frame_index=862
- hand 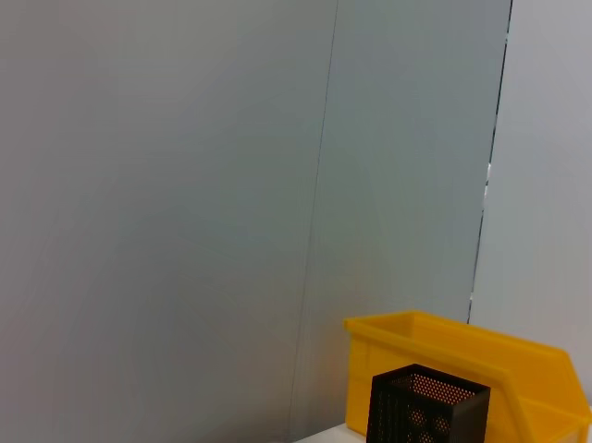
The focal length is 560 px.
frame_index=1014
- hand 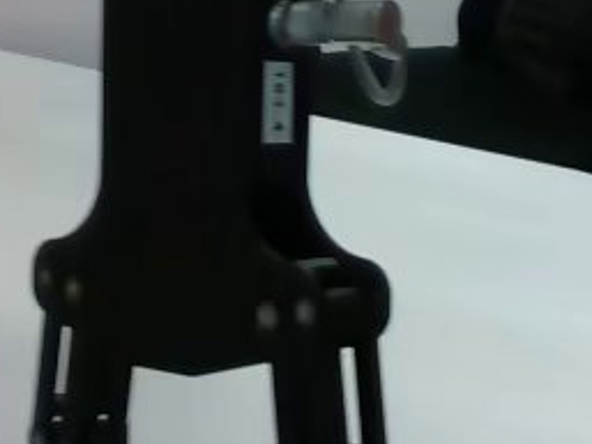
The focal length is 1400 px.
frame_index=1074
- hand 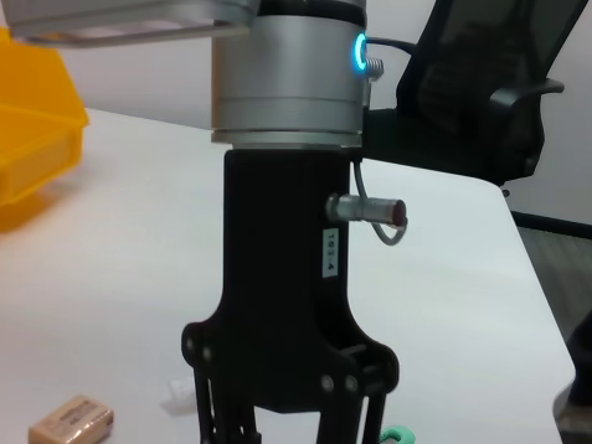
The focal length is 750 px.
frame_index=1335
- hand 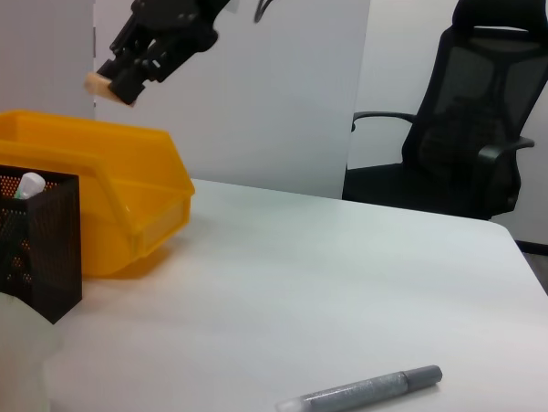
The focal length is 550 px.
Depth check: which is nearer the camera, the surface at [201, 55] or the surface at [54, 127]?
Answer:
The surface at [54, 127], it seems.
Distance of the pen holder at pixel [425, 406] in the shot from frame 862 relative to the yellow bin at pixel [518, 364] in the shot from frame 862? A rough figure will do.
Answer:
I'd say 9 inches.
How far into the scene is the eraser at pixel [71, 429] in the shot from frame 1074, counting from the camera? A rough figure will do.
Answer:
It's 13 inches away.
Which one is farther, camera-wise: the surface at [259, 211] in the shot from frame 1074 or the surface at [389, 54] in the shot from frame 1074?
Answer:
Probably the surface at [389, 54] in the shot from frame 1074.
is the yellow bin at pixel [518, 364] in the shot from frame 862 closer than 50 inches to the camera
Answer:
Yep
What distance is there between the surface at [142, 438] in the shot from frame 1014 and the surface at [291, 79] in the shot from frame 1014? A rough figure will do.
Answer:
Approximately 8 inches.
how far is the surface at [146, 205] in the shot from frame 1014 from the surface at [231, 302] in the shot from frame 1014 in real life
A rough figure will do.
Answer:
Best guess: 1 inch.
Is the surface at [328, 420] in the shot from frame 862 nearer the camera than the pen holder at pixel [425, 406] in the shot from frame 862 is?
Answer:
Nope
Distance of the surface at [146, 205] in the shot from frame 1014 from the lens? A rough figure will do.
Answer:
Roughly 11 inches.
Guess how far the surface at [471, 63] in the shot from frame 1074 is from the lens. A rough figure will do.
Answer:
That's 88 inches.
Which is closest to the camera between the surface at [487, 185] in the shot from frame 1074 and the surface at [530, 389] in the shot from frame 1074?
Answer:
The surface at [530, 389] in the shot from frame 1074 is closer.
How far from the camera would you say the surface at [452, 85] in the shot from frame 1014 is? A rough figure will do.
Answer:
88 inches or so.
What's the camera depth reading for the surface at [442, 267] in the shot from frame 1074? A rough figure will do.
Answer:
23 inches.
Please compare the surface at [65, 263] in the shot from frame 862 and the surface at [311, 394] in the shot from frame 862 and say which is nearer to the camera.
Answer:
That's the surface at [65, 263] in the shot from frame 862.
